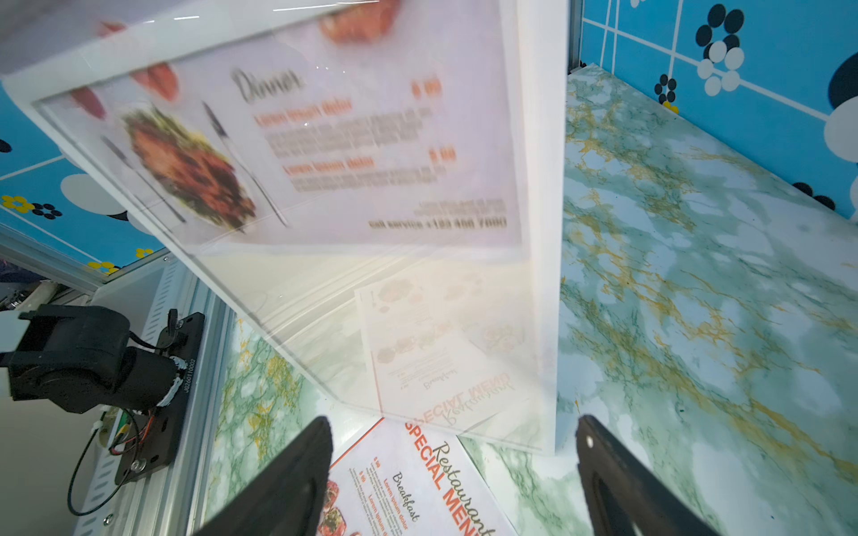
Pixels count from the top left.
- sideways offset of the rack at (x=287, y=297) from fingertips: left by 10 cm
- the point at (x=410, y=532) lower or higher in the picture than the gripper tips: lower
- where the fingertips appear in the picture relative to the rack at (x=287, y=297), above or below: below
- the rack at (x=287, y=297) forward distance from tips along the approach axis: 9 cm
